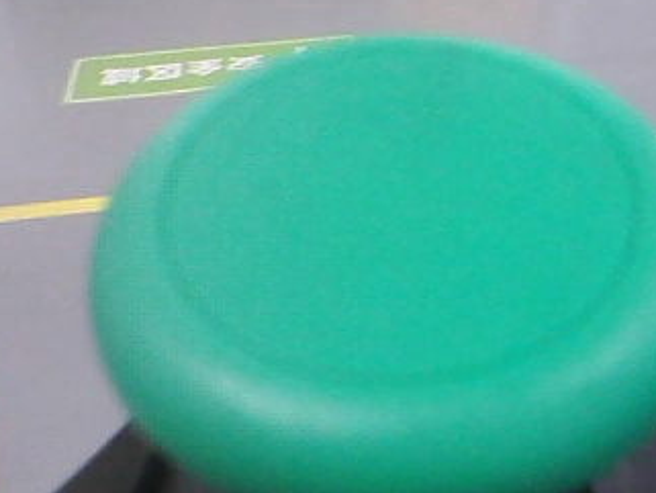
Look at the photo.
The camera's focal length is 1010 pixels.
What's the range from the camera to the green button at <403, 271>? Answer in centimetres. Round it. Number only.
7
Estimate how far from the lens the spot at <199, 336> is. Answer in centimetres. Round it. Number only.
7
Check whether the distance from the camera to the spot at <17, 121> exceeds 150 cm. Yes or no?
Yes
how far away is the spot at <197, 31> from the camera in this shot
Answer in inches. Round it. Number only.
116
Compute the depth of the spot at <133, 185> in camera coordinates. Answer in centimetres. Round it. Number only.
8
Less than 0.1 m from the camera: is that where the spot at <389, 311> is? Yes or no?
Yes
